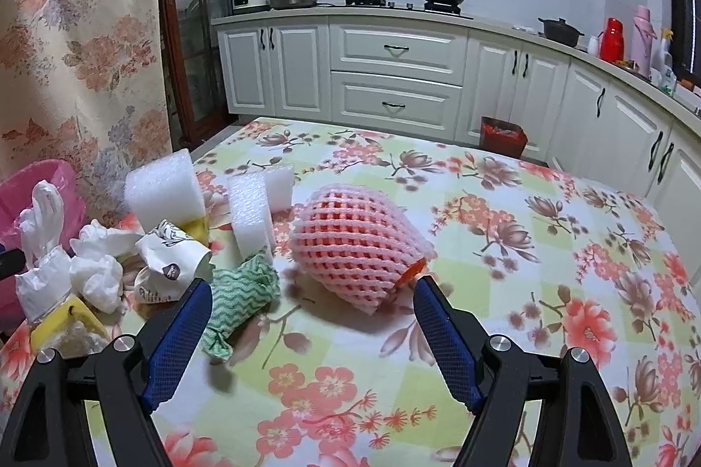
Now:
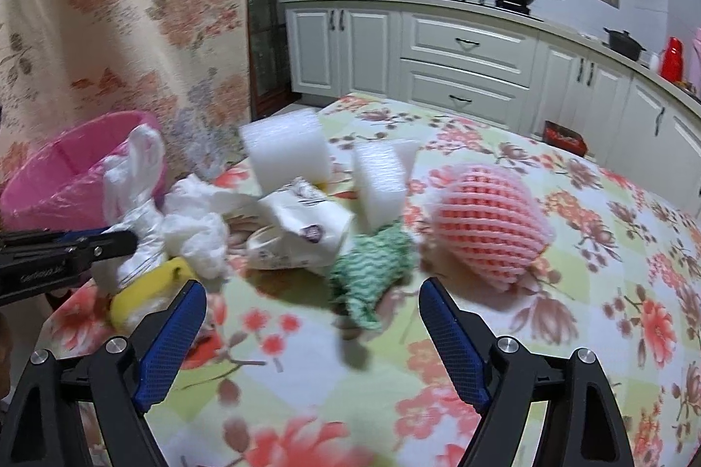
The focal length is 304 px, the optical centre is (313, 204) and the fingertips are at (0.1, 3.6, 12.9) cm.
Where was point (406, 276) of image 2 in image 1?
[272, 303]
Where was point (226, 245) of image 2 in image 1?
[120, 283]
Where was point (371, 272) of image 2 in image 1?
[222, 304]
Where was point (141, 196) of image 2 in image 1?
[50, 243]
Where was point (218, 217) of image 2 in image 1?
[112, 258]
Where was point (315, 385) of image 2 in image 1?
[186, 406]
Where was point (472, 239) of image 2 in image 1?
[326, 266]
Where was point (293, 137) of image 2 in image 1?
[161, 182]
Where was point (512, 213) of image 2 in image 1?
[366, 236]
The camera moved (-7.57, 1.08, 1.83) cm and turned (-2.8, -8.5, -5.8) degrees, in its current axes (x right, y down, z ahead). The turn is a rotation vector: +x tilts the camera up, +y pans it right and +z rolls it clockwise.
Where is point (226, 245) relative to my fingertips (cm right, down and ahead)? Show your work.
Match in image 1: (120, 283)
Lens distortion: too large to triangulate
Depth by eye ≈ 22.9 cm
Right of the camera ≈ -6.8 cm
Down from the camera ≈ 3.2 cm
Offset = (right, down, depth) − fingertips = (-6.8, 3.2, 22.9) − (0.1, 3.6, 12.9) = (-6.9, -0.4, 10.0) cm
Between the fingers? no
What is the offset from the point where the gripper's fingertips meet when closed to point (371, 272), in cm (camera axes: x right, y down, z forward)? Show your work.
Match in image 1: (222, 304)
Lens distortion: too large to triangulate
Depth by eye ≈ 18.7 cm
Right of the camera ≈ 3.7 cm
Down from the camera ≈ 4.3 cm
Offset = (right, down, depth) − fingertips = (3.7, 4.3, 18.7) − (0.1, 3.6, 12.9) = (3.6, 0.7, 5.8) cm
Between the fingers? no
